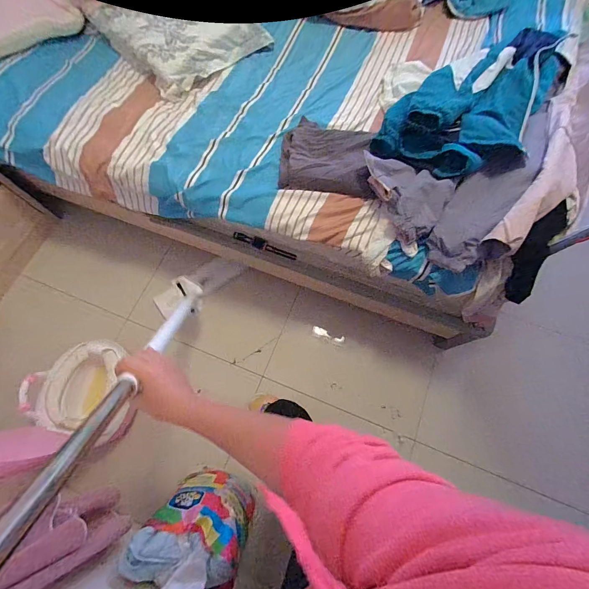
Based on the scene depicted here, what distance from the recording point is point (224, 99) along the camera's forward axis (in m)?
1.003

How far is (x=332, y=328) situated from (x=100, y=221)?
1100 mm

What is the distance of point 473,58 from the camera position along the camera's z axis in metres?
0.982

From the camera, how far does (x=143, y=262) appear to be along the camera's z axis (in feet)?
4.629

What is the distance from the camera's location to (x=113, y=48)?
1101mm

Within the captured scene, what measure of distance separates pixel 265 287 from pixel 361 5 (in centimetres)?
100.0

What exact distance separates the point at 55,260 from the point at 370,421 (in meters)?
1.487

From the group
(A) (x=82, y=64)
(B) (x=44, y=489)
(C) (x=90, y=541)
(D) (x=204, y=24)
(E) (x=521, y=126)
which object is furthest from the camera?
(A) (x=82, y=64)

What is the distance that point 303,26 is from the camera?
3.538 feet

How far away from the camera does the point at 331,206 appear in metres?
0.856

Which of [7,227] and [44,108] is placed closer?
[44,108]

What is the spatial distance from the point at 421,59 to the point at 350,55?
0.225 meters

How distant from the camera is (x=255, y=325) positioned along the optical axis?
49.51 inches

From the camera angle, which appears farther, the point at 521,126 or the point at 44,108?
the point at 44,108

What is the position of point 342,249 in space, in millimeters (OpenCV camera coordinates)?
(132, -122, 866)

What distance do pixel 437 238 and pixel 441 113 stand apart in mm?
285

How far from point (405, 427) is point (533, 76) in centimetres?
113.7

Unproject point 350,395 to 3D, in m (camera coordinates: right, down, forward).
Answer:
(0.226, 0.406, 1.267)

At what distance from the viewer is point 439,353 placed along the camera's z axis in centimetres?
118.1

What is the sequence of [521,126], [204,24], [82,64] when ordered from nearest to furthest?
[521,126], [204,24], [82,64]

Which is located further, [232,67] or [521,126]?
[232,67]

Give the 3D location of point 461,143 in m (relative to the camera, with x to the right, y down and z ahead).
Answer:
(0.405, -0.368, 0.766)

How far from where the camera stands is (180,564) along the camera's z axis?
73.3 cm
